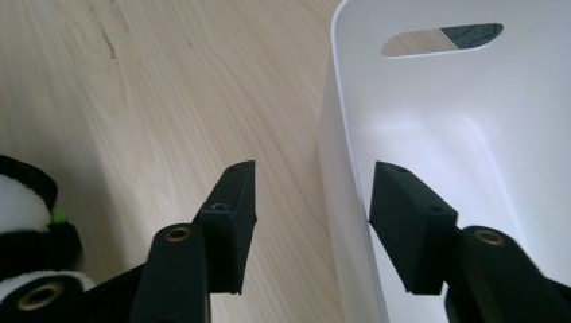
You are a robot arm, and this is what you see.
Work out how far pixel x=140, y=22 is from the camera's viewpoint. (in centimeters) Leave out the unit.
Answer:
34.2
Report the point-to-point distance between pixel x=178, y=120 and pixel x=140, y=22. (in centimeters) Leave out the unit.
Answer:
14.4
From this vantage point, how far off is pixel x=432, y=67, in centimeters? Leave out the unit.
Answer:
22.7
Need depth of pixel x=226, y=140 from the camera. (in centimeters) Leave out the unit.
Answer:
28.8
Range to pixel x=214, y=154, in centimeters? Leave out the unit.
Answer:
28.4
